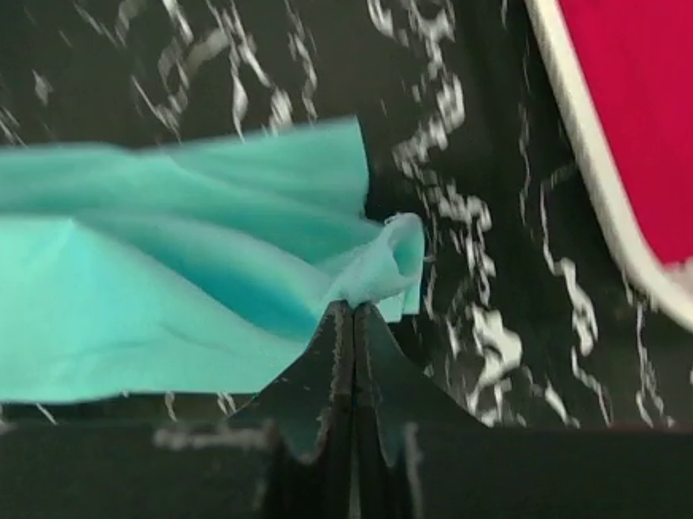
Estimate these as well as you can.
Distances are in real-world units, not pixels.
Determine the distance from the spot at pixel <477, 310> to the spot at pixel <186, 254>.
Roughly 16.8 cm.

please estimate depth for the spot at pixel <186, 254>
Roughly 33.6 cm.

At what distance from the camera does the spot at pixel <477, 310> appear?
Roughly 36.5 cm.

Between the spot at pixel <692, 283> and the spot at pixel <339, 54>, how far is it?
Roughly 25.1 cm.

